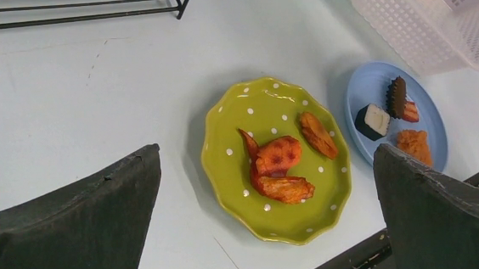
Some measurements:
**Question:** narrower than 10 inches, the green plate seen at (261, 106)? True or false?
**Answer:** True

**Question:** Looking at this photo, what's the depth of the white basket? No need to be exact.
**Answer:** 22 inches

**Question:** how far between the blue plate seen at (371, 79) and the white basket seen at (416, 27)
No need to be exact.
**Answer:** 4 inches

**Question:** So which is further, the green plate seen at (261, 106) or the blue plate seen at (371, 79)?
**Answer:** The blue plate

